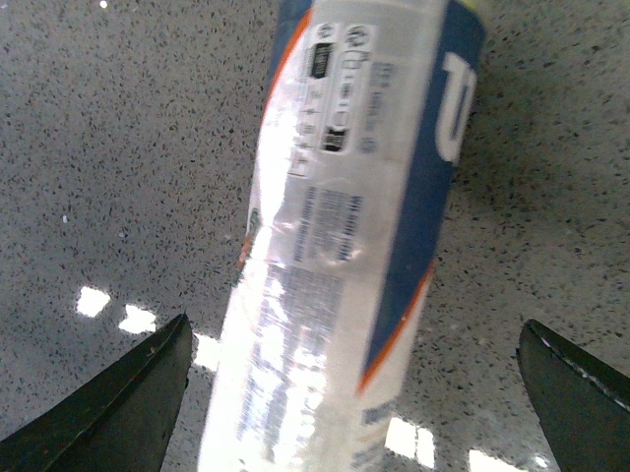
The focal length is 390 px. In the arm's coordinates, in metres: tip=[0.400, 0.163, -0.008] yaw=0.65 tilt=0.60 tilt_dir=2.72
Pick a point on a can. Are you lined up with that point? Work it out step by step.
Can: at (345, 226)
Going straight down, the gripper lands at: (350, 324)
Gap right in the picture ~ -0.001 m
Gap up in the picture ~ 0.026 m
Picture right, in the arm's axes = (cos(yaw), sin(yaw)) = (cos(0.65), sin(0.65)) = (0.796, 0.605)
Picture up, in the arm's axes = (-sin(yaw), cos(yaw)) = (-0.605, 0.796)
Move = gap right * picture right + gap up * picture up = -0.001 * (0.796, 0.605) + 0.026 * (-0.605, 0.796) = (-0.017, 0.020) m
Goal = tip + move = (0.400, 0.163) + (-0.017, 0.020) = (0.383, 0.183) m
Distance to move = sqrt((-0.017)**2 + 0.020**2) = 0.026 m
Lined up (within 0.02 m)? 0.026 >= 0.02, so no
